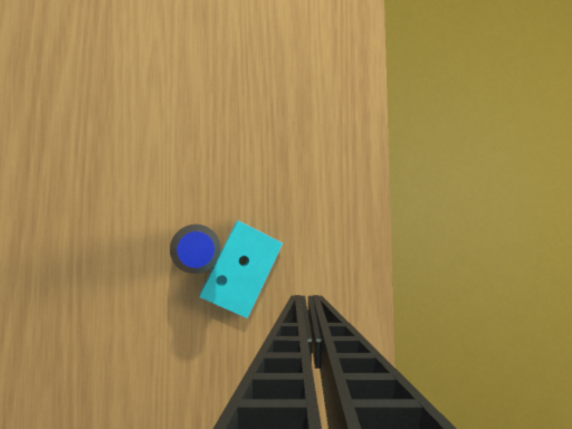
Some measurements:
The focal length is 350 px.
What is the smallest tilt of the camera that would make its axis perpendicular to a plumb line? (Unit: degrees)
74 degrees

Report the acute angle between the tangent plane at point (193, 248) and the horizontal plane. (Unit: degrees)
0 degrees

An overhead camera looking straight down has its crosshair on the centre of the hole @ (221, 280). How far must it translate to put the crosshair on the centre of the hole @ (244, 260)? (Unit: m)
0.031 m

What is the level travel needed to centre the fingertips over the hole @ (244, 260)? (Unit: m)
0.011 m

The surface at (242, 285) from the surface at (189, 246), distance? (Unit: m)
0.102 m

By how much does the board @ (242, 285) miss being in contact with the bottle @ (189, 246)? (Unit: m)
0.004 m

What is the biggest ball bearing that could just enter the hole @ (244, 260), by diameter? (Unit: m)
0.012 m

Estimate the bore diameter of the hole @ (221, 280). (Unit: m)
0.012 m

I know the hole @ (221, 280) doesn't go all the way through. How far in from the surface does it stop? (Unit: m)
0.010 m

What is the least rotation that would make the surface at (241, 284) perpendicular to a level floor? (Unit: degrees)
90 degrees

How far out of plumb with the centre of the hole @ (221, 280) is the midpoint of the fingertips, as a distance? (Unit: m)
0.020 m

